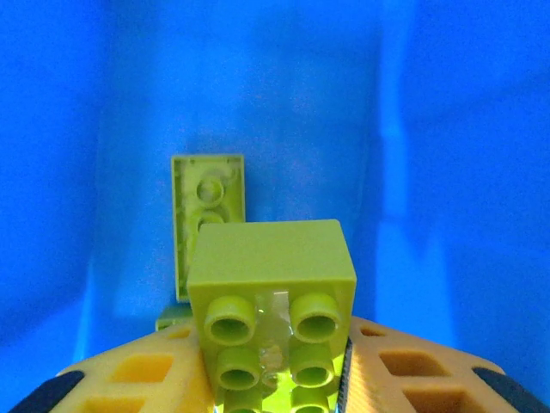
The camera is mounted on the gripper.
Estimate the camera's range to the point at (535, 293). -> The camera is 7.3 cm from the point at (535, 293).
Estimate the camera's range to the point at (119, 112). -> The camera is 15.8 cm from the point at (119, 112).
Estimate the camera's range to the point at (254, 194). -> The camera is 16.4 cm from the point at (254, 194).
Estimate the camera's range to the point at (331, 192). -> The camera is 16.7 cm from the point at (331, 192).
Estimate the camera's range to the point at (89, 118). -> The camera is 14.8 cm from the point at (89, 118).
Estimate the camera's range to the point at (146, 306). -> The camera is 16.3 cm from the point at (146, 306).
